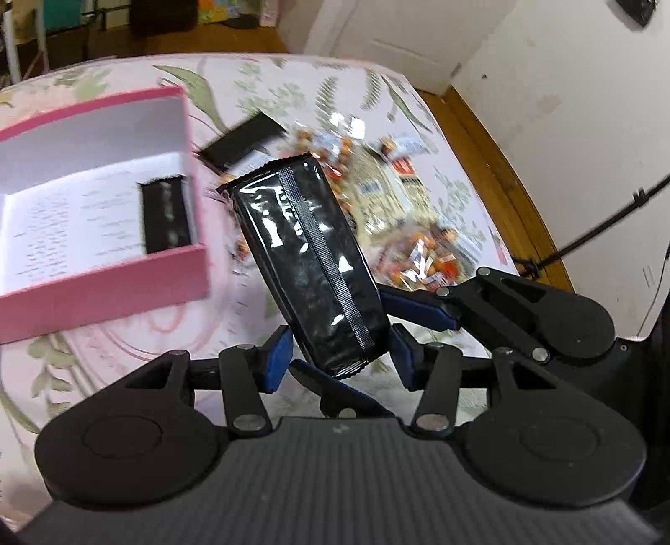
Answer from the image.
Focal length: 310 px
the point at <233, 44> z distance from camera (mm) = 1236
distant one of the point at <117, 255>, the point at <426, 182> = point at <426, 182>
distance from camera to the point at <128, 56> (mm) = 943
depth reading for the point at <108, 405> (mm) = 55
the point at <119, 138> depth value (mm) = 279
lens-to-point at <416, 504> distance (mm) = 39
